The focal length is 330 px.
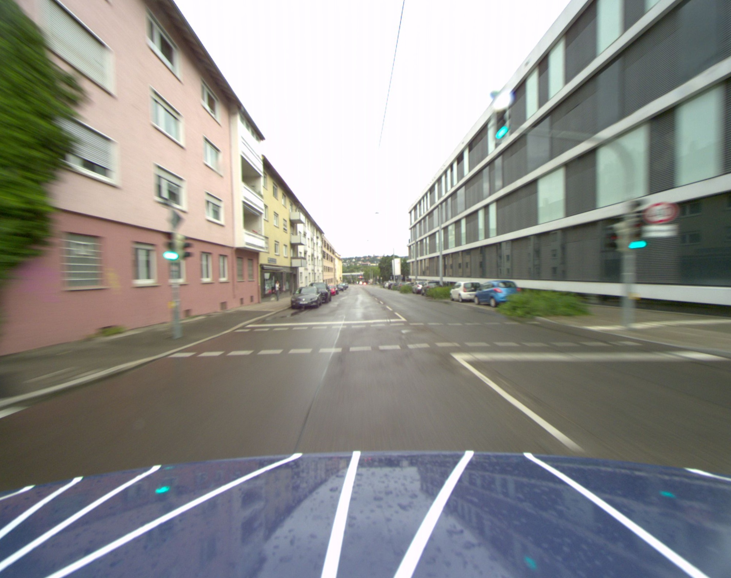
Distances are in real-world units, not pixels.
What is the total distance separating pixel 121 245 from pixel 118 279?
108cm

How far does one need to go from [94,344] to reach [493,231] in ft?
93.6

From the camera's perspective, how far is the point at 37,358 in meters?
7.30

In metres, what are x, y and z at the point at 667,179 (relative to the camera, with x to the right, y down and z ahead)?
(11.51, -4.18, 13.01)

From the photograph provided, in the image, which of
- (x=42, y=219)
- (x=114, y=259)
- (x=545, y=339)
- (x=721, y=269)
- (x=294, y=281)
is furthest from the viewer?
(x=294, y=281)

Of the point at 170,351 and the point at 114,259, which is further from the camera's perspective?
the point at 114,259

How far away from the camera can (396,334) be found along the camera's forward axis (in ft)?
34.7

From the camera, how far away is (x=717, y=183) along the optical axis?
11.0m

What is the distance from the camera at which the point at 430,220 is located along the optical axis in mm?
54782

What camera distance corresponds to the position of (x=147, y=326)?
461 inches

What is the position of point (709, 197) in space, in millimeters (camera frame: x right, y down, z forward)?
(11293, -3000, 11242)

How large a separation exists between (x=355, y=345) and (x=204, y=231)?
36.5ft

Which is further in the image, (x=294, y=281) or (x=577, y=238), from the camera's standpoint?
(x=294, y=281)

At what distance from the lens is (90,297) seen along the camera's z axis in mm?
9176

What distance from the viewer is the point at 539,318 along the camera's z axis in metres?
13.0

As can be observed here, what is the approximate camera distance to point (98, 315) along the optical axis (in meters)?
9.45

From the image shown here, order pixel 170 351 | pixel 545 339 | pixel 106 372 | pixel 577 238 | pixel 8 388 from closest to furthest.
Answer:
pixel 8 388, pixel 106 372, pixel 170 351, pixel 545 339, pixel 577 238

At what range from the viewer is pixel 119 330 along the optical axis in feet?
33.4

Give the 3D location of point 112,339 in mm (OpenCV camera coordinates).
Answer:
(-7405, 1478, 9576)

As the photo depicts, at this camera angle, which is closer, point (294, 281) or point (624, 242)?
point (624, 242)

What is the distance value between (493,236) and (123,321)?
89.7 ft

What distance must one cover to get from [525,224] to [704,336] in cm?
1640

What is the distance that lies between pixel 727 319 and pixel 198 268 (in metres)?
20.3
